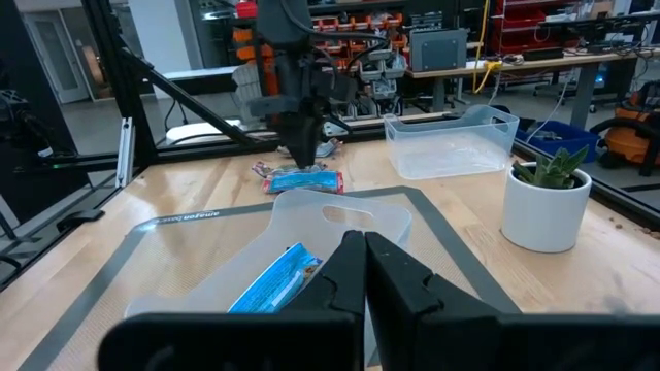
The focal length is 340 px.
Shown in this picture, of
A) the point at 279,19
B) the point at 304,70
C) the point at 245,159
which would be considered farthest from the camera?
the point at 245,159

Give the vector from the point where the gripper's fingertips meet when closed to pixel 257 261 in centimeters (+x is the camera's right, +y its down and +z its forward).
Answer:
(-8.1, 5.0, 21.1)

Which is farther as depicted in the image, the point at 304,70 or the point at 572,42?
the point at 572,42

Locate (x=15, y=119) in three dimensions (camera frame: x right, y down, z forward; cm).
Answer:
(-63.7, -14.3, 67.0)

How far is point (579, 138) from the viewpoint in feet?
8.662

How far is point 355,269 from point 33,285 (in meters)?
0.463

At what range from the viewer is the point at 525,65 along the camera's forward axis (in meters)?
2.439

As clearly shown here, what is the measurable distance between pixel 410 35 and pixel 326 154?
2116mm

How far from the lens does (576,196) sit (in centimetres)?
32.0

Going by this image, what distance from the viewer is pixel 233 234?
439mm

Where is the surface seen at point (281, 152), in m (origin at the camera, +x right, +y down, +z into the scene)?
(-0.105, -0.078, 0.701)

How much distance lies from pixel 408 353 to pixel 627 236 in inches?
16.83

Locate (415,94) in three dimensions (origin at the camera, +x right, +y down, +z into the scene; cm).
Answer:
(71.8, -81.8, 287.3)

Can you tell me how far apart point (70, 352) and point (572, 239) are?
48.5 centimetres

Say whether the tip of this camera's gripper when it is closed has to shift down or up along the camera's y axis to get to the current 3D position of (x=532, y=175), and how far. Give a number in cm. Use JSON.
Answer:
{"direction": "up", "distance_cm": 3.3}

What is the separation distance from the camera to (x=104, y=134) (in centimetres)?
330.6

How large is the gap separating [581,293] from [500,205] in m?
0.165

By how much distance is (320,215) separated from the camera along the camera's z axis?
13.46 inches

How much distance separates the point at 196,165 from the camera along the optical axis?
27.83 inches

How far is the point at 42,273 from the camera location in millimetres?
395

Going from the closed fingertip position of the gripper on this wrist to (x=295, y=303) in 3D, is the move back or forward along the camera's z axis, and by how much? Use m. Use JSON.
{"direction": "back", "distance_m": 0.047}

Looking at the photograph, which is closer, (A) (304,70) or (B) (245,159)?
(A) (304,70)

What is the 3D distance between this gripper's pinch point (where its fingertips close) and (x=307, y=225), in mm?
242

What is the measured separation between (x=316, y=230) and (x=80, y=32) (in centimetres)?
544.7

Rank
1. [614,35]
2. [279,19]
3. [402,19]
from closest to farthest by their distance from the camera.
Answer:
[279,19], [402,19], [614,35]

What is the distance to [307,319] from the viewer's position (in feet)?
0.115
